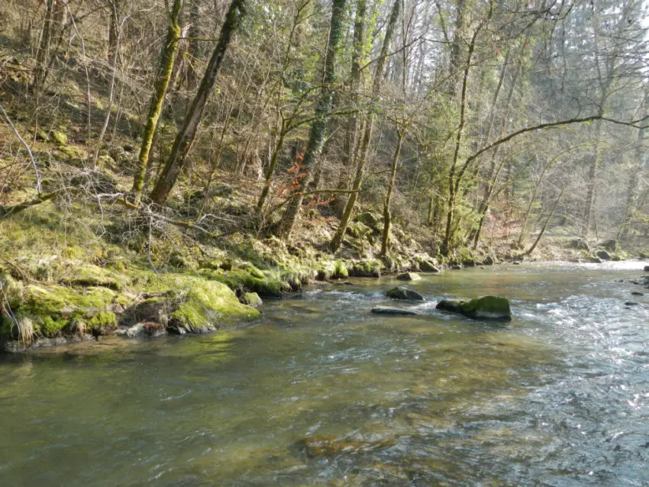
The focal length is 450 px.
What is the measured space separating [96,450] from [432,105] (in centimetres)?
1643

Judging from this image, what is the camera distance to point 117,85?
37.4 ft

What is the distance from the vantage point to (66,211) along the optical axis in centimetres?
645

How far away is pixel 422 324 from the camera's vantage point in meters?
8.74

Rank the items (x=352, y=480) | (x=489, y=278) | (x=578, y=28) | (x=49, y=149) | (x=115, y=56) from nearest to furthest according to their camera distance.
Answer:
(x=352, y=480) → (x=578, y=28) → (x=115, y=56) → (x=49, y=149) → (x=489, y=278)

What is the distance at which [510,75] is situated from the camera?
26734 millimetres

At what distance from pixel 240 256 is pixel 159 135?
16.2ft

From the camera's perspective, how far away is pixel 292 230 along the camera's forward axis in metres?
14.5

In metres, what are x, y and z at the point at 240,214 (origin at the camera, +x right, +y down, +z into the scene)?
(-2.54, -0.86, 13.48)

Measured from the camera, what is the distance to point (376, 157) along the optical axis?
66.7 ft

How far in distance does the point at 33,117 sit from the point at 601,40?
10662 mm

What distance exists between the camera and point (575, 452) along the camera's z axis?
13.1 ft

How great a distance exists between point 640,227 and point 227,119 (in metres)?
36.6

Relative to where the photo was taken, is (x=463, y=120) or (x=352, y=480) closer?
(x=352, y=480)

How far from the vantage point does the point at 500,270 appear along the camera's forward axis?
1991 centimetres

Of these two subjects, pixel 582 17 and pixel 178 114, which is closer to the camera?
pixel 582 17

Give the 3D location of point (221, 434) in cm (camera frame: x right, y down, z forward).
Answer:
(-95, 176, 412)

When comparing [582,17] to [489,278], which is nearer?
[582,17]

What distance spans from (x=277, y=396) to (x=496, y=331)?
497 cm

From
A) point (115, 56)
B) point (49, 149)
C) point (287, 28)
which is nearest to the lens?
point (115, 56)

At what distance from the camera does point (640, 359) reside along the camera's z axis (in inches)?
263

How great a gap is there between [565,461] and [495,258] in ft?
72.4

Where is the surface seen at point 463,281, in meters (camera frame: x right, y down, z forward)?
(4.77, 1.30, 15.38)
